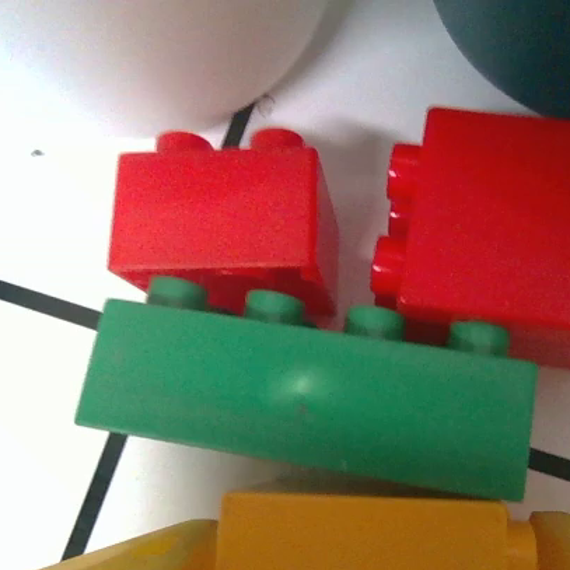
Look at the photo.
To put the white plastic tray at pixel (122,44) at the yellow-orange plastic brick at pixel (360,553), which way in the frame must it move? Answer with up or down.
down
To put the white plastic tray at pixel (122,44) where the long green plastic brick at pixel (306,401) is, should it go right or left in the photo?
right
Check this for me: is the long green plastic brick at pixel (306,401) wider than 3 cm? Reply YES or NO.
NO
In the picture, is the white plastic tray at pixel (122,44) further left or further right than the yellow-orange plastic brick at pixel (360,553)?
left
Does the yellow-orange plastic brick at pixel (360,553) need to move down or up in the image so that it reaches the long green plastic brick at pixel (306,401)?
up
